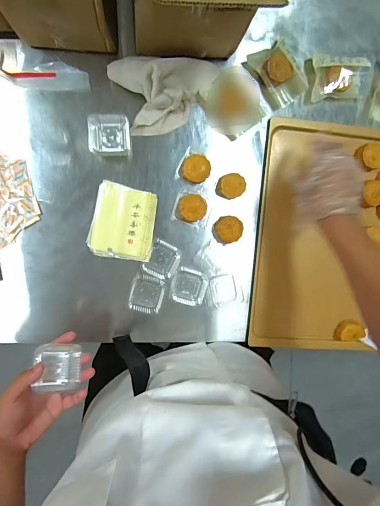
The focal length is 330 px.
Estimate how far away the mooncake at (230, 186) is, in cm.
60.5
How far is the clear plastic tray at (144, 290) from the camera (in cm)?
61.6
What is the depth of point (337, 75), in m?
0.590
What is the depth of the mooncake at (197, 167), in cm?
59.7
